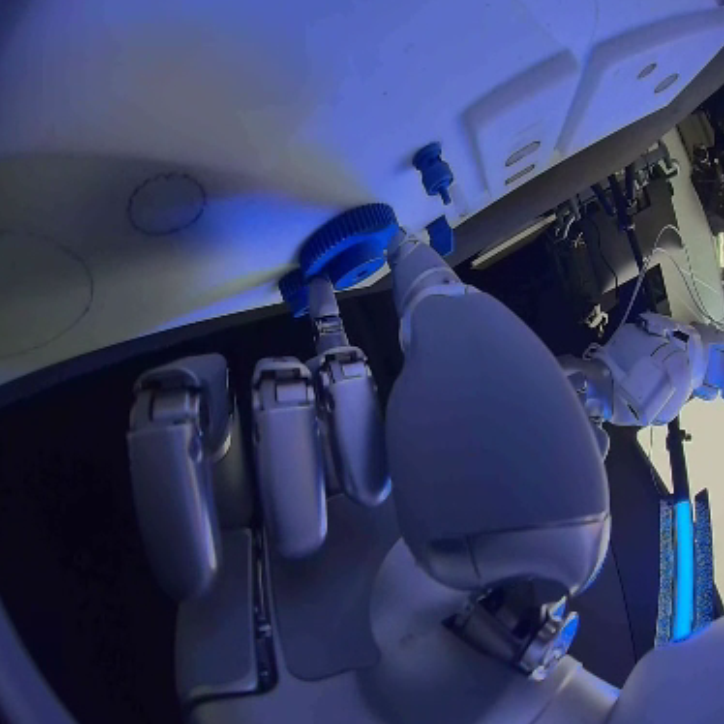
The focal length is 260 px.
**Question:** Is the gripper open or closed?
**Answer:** Closed on an object

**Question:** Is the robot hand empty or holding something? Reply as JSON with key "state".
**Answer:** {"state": "holding something"}

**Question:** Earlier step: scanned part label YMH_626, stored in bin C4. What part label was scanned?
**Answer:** YMH_626

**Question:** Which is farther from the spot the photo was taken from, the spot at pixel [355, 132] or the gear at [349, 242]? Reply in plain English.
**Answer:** Checking the spot at pixel [355, 132] against the gear at [349, 242], the farther from the camera turns out to be the gear at [349, 242].

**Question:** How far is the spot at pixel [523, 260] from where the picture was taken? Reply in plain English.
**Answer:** Judging by eye, the spot at pixel [523, 260] is 2.082 m from the camera.

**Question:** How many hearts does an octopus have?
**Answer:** Three

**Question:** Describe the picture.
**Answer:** A grey robotic hand pinches a blue toothed gear beside a pale surface under bluish light, with other blue parts nearby and equipment in the background.

